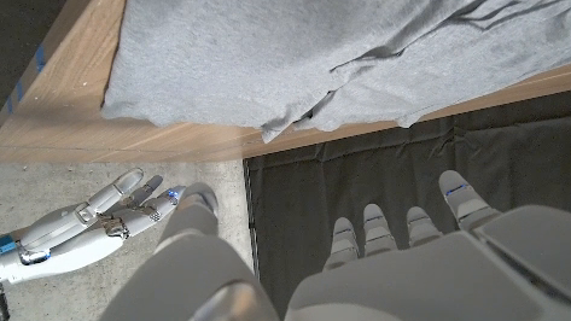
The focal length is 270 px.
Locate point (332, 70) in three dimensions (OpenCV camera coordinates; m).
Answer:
(0.055, -0.092, 0.313)

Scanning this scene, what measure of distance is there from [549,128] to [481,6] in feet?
1.811

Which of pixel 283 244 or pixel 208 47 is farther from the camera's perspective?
pixel 283 244

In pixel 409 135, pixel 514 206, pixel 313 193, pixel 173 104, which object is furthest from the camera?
pixel 313 193

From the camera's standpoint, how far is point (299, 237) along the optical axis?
98.6cm

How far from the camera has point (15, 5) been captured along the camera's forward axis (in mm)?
858

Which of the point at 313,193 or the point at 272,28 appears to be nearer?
the point at 272,28

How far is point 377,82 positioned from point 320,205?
0.617m

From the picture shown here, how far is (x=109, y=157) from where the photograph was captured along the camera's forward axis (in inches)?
32.24

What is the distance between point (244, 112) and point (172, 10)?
26.4 centimetres

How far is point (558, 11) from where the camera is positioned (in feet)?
0.712

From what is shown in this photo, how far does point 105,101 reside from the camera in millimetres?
346

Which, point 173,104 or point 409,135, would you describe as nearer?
point 173,104

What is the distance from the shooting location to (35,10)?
89.3 cm

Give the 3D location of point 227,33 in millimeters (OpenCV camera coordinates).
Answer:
(-45, -91, 225)

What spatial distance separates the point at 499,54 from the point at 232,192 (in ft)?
3.551

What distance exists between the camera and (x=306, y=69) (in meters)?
0.302

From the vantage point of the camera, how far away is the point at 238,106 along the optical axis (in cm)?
42.1

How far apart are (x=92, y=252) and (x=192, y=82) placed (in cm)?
22.6

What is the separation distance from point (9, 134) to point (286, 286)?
0.875 m

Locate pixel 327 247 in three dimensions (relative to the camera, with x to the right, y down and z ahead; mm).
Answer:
(149, 282, 901)

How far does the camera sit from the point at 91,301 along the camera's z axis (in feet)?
2.637

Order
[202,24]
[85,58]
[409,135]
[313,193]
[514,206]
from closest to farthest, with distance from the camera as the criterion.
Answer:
[202,24] → [85,58] → [514,206] → [409,135] → [313,193]
